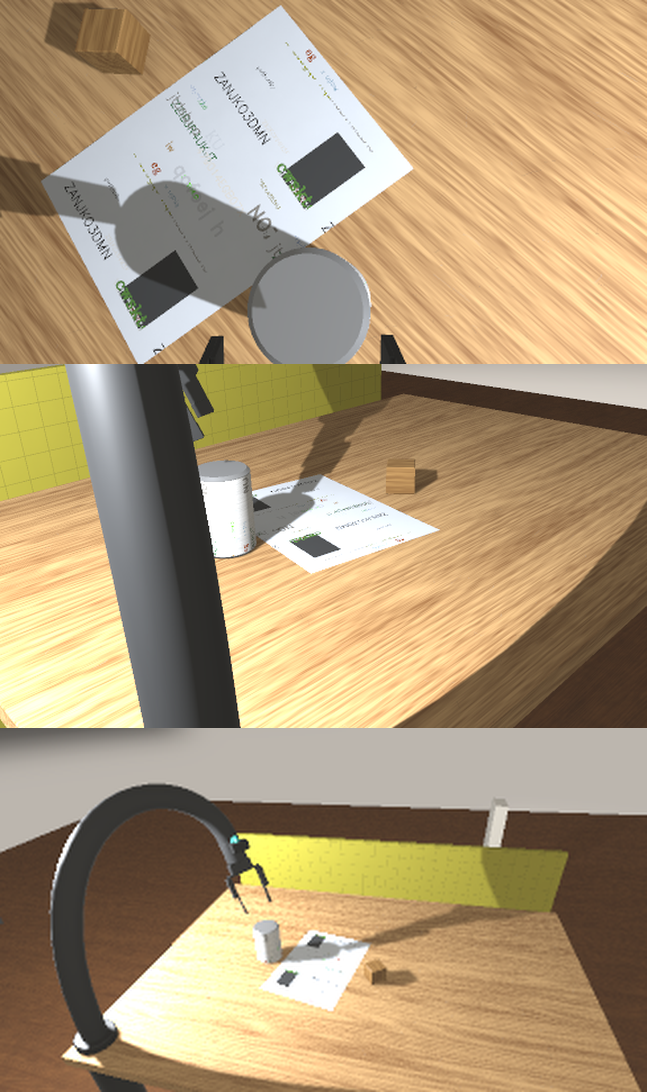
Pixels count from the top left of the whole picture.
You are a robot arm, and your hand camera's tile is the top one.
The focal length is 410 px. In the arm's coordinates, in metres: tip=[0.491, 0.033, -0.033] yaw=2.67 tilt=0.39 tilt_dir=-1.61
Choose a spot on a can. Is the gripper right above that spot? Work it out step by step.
Can: at (308, 311)
Spot straight below the gripper: (318, 339)
Error right in the image ≈ -0.005 m
Error up in the image ≈ 0.015 m
Image right, in the arm's axes = (cos(yaw), sin(yaw)) = (cos(2.67), sin(2.67)) = (-0.891, 0.454)
Image up, in the arm's axes = (-sin(yaw), cos(yaw)) = (-0.454, -0.891)
Move = error right × image right + error up × image up = -0.005 × (-0.891, 0.454) + 0.015 × (-0.454, -0.891) = (-0.002, -0.016) m
New position = tip + move = (0.491, 0.033) + (-0.002, -0.016) = (0.489, 0.017) m
Distance to move = √((-0.002)² + (-0.016)²) = 0.016 m
Lined up (within 0.02 m)? 0.016 < 0.02, so yes
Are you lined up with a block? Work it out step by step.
Block: at (113, 41)
Spot straight below the gripper: (318, 339)
Error right in the image ≈ -0.197 m
Error up in the image ≈ 0.247 m
Image right, in the arm's axes = (cos(yaw), sin(yaw)) = (cos(2.67), sin(2.67)) = (-0.891, 0.454)
Image up, in the arm's axes = (-sin(yaw), cos(yaw)) = (-0.454, -0.891)
Move = error right × image right + error up × image up = -0.197 × (-0.891, 0.454) + 0.247 × (-0.454, -0.891) = (0.063, -0.310) m
New position = tip + move = (0.491, 0.033) + (0.063, -0.310) = (0.554, -0.277) m
Distance to move = √(0.063² + (-0.310)²) = 0.316 m
Lined up (within 0.02 m)? 0.316 ≥ 0.02, so no
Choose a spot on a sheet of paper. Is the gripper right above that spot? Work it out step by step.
Sheet of paper: at (220, 182)
Spot straight below the gripper: (318, 339)
Error right in the image ≈ -0.106 m
Error up in the image ≈ 0.122 m
Image right, in the arm's axes = (cos(yaw), sin(yaw)) = (cos(2.67), sin(2.67)) = (-0.891, 0.454)
Image up, in the arm's axes = (-sin(yaw), cos(yaw)) = (-0.454, -0.891)
Move = error right × image right + error up × image up = -0.106 × (-0.891, 0.454) + 0.122 × (-0.454, -0.891) = (0.039, -0.157) m
New position = tip + move = (0.491, 0.033) + (0.039, -0.157) = (0.530, -0.124) m
Distance to move = √(0.039² + (-0.157)²) = 0.162 m
Lined up (within 0.02 m)? 0.162 ≥ 0.02, so no
